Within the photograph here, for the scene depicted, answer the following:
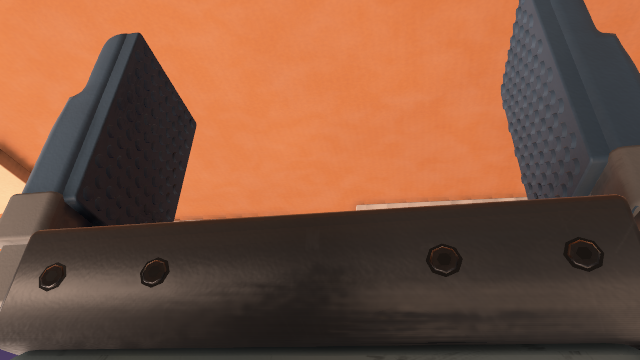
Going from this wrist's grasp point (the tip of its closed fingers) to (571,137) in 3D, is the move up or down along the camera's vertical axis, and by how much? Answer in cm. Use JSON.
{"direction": "down", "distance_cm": 2.5}

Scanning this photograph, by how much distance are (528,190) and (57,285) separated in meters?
0.101

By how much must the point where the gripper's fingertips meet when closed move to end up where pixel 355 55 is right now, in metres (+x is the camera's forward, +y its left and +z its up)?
(0.470, -0.044, 0.131)

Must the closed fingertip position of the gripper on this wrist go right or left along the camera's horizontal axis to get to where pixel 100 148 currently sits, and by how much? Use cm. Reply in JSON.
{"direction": "left", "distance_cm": 5.1}

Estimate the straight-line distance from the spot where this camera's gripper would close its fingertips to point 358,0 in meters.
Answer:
0.439

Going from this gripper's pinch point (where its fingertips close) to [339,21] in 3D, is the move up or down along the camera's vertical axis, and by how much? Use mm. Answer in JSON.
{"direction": "up", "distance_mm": 160}

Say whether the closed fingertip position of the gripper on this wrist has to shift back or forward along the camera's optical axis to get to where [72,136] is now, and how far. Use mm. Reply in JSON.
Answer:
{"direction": "back", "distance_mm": 27}

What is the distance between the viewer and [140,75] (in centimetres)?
11.7

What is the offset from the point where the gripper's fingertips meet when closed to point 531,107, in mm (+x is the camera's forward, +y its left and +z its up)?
(-23, -45, -16)

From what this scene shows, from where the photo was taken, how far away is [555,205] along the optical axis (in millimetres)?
64

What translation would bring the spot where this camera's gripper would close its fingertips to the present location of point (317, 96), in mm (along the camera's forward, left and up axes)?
(539, 7, 90)

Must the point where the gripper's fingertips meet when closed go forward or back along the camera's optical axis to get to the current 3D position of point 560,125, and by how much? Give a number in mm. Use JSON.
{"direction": "back", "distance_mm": 42}

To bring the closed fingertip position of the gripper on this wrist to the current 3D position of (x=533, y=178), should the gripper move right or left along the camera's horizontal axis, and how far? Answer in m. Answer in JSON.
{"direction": "right", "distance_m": 0.047}

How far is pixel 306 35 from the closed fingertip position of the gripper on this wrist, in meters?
0.471

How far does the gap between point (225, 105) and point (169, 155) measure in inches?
22.87

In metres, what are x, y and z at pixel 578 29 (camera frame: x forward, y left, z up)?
(0.091, -0.051, 0.030)

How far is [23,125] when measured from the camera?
2.489ft

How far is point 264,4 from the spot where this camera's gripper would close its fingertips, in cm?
45.2

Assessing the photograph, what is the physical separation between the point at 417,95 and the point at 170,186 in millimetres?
570

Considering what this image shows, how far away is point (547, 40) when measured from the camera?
3.61 inches
